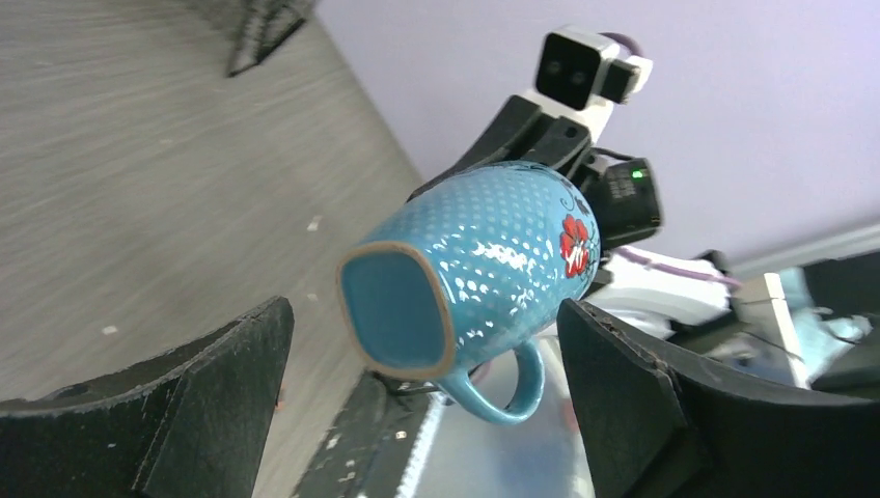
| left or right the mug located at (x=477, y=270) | right |
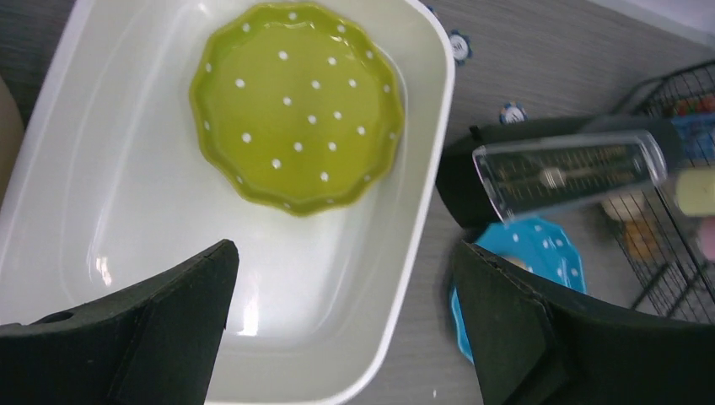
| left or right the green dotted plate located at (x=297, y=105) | left |
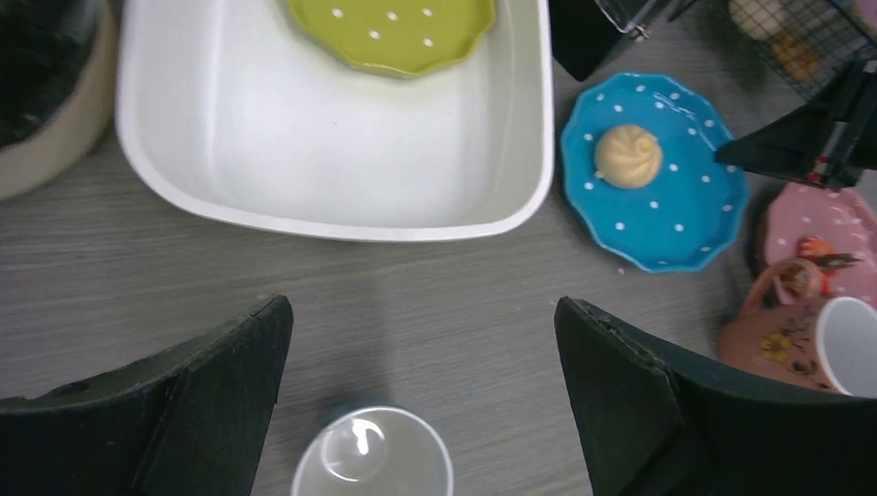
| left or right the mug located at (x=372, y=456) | left |
